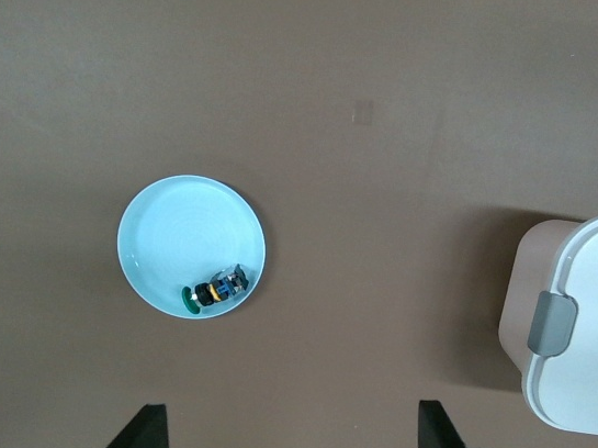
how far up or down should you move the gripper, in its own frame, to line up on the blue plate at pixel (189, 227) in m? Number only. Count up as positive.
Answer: +0.056
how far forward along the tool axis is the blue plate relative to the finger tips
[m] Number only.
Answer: 0.387
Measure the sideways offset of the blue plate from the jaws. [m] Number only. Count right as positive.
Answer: -0.161
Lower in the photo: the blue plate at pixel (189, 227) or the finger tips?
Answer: the finger tips
